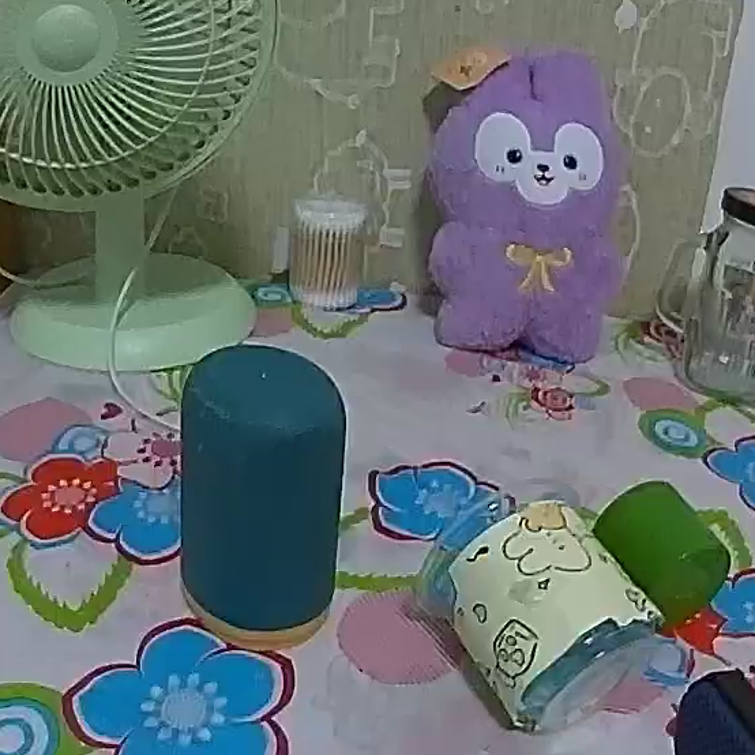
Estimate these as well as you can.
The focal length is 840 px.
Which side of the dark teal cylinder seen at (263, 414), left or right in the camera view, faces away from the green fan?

Right.

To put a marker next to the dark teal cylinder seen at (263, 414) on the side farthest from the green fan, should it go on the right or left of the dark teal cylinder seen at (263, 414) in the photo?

Right.

